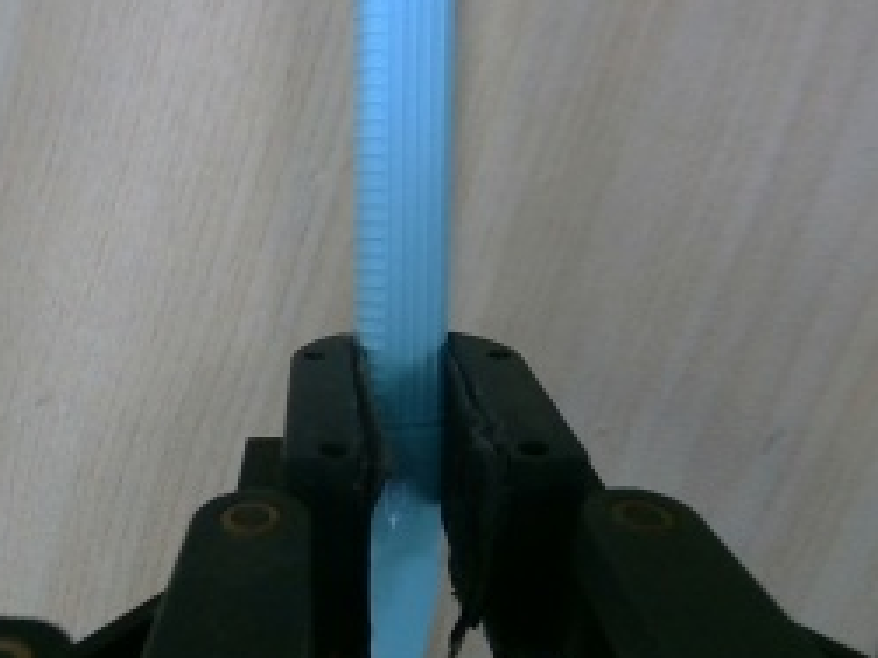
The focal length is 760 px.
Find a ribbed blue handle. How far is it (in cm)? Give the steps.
Location: (404, 187)
Endpoints: (358, 341), (442, 343)
Span in the image = √((442 - 358)² + (343 - 341)²) = 84 px
Actual span ≈ 1.0 cm
Distance from the camera = focal length · actual span / span in the image = 760 · 1.0 / 84 = 9.0 cm
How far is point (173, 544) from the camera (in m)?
0.126
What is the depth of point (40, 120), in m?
0.115
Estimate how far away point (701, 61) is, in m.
0.114
